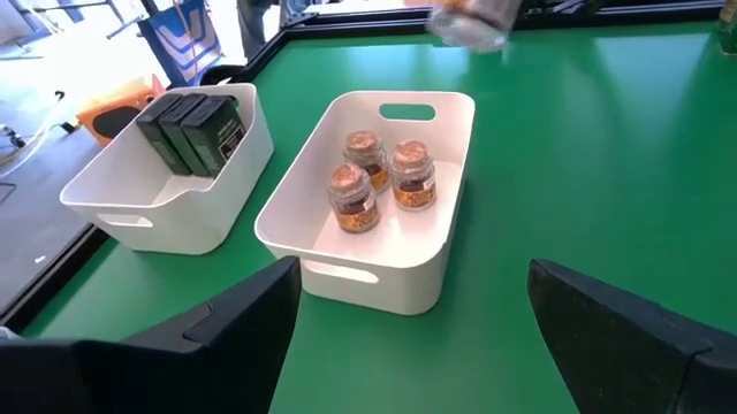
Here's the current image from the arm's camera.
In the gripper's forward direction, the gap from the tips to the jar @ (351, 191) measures 209 millimetres.
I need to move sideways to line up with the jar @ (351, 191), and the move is 28 millimetres to the left.
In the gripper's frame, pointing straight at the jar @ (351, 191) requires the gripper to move down.
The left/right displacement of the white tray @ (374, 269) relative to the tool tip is 9 millimetres to the left.
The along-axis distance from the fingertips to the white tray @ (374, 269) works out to 118 millimetres.
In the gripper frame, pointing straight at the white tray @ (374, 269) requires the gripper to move down.
